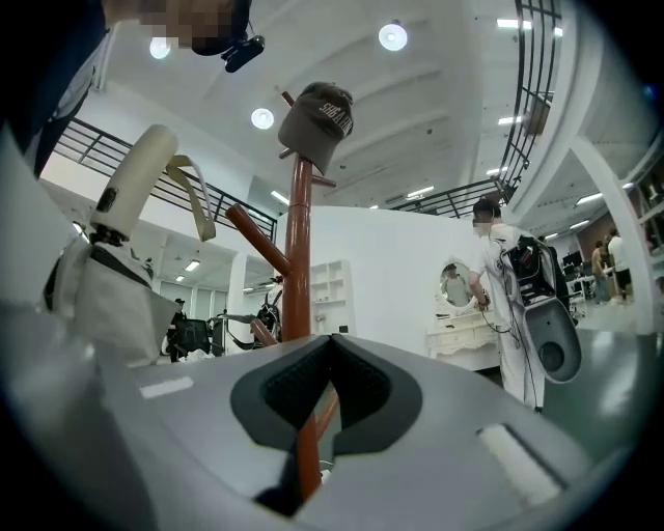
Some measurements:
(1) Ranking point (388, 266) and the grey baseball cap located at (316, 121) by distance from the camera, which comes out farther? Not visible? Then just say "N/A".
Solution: point (388, 266)
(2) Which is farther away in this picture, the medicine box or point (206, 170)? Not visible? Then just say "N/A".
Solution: N/A
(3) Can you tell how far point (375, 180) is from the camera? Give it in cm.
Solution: 519
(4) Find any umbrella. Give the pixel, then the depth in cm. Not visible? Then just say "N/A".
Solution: N/A
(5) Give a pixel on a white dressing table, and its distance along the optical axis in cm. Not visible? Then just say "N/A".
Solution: (468, 327), 128 cm
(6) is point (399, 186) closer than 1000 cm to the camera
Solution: Yes
